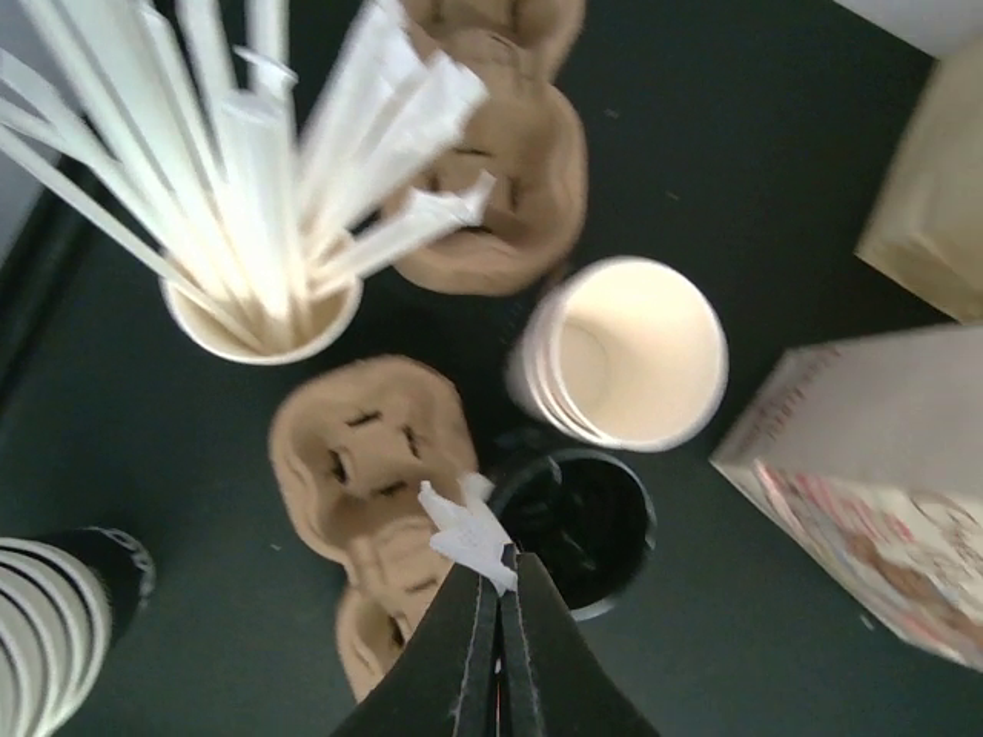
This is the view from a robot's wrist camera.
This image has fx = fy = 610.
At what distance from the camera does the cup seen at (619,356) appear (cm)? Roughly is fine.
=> 37 cm
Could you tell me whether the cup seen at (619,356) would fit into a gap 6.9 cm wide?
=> no
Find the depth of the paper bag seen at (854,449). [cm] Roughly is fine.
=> 32 cm
